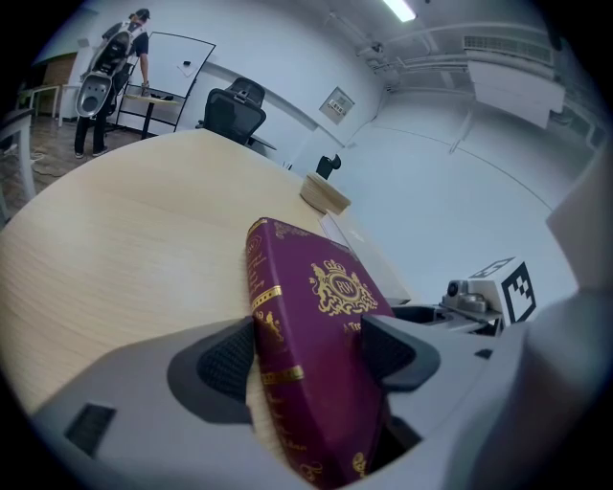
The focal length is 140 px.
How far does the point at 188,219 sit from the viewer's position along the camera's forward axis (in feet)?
0.440

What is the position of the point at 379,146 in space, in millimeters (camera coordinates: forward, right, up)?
(1860, 1138, 1565)

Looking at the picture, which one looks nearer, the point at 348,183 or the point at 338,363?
the point at 338,363

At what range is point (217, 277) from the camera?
0.116 m

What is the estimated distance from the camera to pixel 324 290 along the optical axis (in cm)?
10.2

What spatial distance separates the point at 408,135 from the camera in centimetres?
148.3

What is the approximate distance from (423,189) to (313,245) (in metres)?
1.847

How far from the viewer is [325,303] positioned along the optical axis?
9.6cm

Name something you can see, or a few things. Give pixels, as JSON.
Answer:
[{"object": "office chair", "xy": [236, 107]}]

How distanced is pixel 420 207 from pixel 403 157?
31.18 inches

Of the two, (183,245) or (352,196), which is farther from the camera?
(352,196)

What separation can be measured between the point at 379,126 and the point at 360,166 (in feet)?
2.833

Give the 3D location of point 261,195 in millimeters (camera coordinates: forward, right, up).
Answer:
(298, -99, 111)

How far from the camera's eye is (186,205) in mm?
145

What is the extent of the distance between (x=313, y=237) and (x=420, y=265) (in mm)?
1548

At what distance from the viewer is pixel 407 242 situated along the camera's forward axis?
1.353m

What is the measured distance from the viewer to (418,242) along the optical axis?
4.152 feet

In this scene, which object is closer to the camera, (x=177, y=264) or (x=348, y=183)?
(x=177, y=264)
